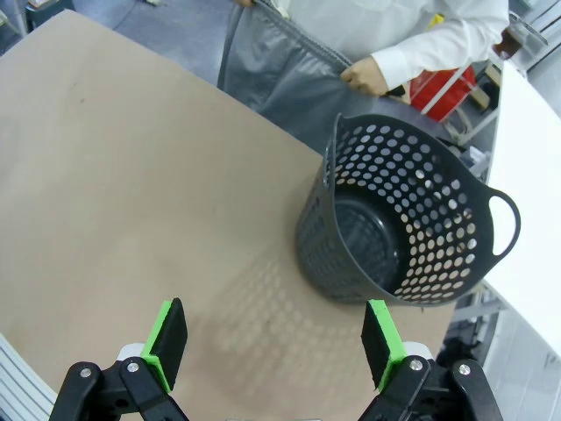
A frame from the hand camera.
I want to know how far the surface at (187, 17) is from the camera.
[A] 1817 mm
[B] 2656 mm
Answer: A
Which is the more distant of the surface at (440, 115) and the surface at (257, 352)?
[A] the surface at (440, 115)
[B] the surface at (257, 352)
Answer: A
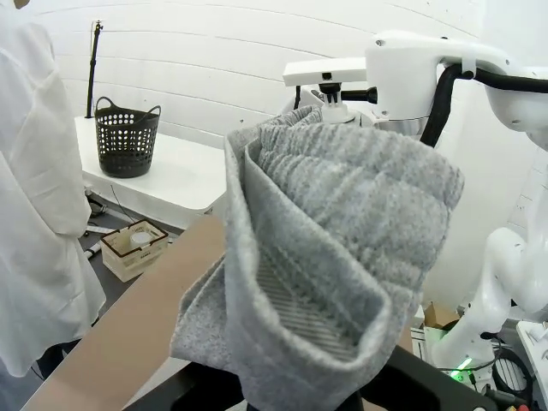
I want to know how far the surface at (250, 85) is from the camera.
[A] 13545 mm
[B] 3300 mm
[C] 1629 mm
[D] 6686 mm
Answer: C
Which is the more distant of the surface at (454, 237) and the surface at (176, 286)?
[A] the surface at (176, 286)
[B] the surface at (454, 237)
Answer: B
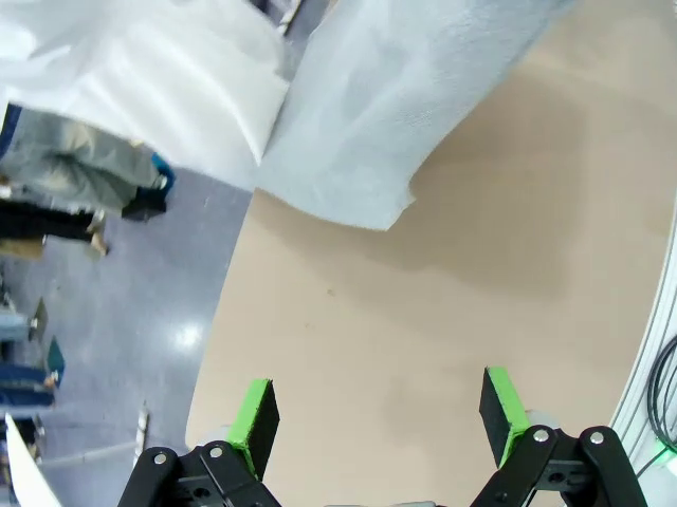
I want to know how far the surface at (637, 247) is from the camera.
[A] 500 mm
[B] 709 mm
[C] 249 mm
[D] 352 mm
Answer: D
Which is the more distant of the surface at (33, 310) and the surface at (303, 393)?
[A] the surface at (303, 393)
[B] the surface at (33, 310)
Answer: B
